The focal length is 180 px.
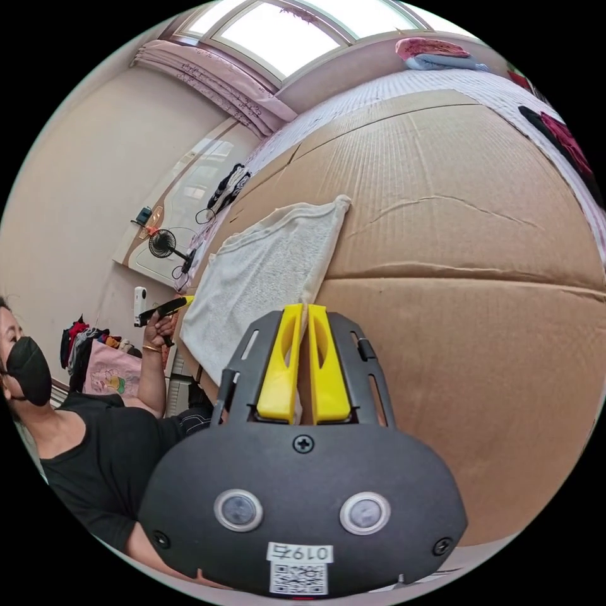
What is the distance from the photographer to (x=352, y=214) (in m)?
0.303

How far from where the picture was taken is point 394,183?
262mm

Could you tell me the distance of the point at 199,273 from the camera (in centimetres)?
96.5

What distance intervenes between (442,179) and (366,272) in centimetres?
22.3

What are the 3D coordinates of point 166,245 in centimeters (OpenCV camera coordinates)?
(-119.4, -55.7, 120.2)

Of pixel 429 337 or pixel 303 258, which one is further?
pixel 303 258

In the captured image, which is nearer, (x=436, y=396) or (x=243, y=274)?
(x=436, y=396)

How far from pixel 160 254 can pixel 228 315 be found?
4.488 feet

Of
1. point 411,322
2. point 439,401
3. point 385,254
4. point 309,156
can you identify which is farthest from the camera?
point 309,156

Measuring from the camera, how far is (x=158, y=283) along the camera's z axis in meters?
1.571

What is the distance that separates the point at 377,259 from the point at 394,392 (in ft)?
0.592

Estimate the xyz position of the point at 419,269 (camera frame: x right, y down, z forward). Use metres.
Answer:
(0.145, -0.052, 0.196)

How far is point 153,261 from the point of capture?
1407 mm

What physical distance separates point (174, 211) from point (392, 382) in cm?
232.1

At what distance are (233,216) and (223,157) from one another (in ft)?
6.070

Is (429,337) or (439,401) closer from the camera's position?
(439,401)

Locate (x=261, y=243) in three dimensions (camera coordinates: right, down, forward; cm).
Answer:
(-12.3, -18.6, 47.3)

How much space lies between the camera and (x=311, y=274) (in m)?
0.296

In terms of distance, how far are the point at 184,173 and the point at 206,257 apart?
165.7cm

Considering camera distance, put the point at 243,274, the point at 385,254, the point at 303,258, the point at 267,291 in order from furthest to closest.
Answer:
the point at 243,274
the point at 267,291
the point at 303,258
the point at 385,254

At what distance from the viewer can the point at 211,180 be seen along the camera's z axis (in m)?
1.685

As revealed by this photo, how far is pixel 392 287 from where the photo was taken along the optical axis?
214 millimetres

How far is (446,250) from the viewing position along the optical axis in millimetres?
177
